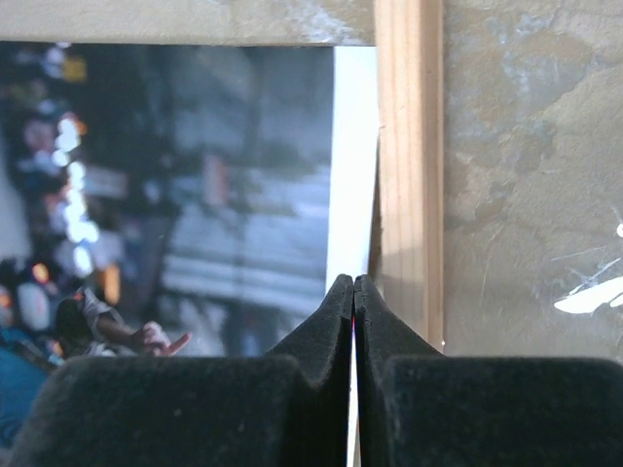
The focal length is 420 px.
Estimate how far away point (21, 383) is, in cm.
23.6
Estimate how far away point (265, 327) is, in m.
0.185
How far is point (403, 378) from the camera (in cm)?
3.3
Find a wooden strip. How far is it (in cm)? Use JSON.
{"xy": [409, 19], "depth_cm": 13.1}
